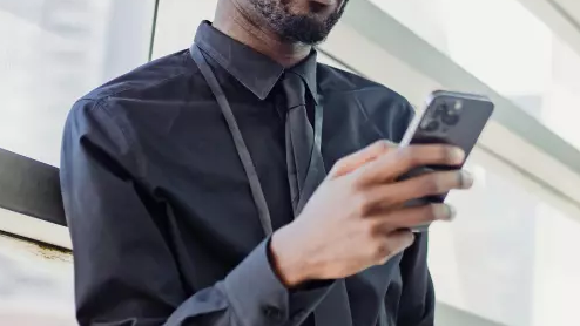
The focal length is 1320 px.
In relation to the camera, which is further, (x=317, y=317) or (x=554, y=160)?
(x=554, y=160)

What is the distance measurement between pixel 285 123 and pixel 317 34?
13 centimetres

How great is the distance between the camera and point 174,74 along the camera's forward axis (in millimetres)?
1832

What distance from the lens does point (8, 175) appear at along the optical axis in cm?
200

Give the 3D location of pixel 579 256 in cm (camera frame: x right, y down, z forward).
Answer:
(108, 35, 487)

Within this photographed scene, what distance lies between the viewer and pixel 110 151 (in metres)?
1.67

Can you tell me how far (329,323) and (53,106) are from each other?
0.86 metres

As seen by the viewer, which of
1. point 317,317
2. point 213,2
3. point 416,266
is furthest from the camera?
point 213,2

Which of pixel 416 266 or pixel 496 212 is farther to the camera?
pixel 496 212

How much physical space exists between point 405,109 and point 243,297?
0.71m

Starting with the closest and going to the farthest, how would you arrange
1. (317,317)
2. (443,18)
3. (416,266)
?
(317,317) → (416,266) → (443,18)

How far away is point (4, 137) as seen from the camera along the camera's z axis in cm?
226

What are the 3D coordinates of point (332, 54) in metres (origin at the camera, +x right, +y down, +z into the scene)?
(0.10, -0.25, 3.06)

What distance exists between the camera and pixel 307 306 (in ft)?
4.92

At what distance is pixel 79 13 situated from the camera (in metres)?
2.42

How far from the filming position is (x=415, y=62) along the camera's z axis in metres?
3.21

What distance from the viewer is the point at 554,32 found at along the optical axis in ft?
15.7

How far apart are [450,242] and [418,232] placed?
1.96 m

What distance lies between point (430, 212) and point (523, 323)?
10.2ft

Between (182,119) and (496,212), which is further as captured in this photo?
(496,212)

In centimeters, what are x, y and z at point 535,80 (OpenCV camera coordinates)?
(88, -29, 464)

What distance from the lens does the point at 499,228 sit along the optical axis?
4.26 metres

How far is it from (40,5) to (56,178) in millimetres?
398
